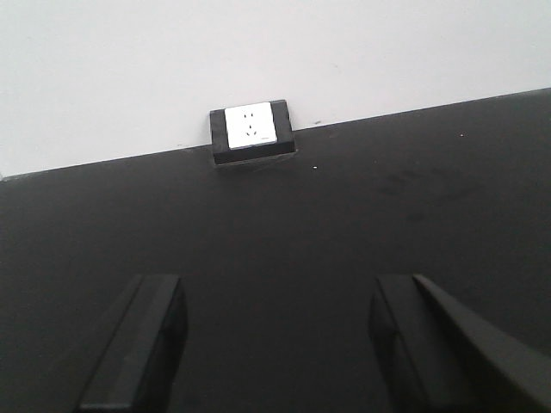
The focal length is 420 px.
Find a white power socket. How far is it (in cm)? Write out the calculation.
Position in the image: (250, 124)
Edge pixels: (226, 129), (273, 121)
Apparent span = sqrt((273 - 226)^2 + (129 - 121)^2) = 48 px
Real span ≈ 8.5 cm
Depth = focal length * real span / apparent span = 420 * 8.5 / 48 = 74.4 cm
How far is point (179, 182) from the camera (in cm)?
72.2
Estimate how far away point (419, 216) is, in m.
0.57
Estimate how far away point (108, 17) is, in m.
0.69
